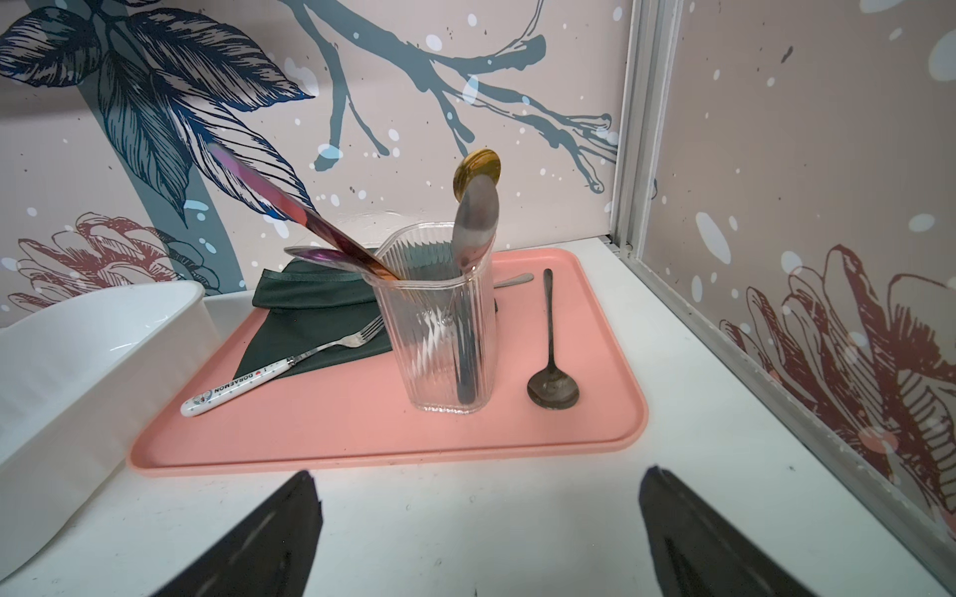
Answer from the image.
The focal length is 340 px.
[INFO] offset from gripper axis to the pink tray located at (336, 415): 12 centimetres left; 11 centimetres down
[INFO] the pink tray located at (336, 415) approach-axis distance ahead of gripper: 14 centimetres
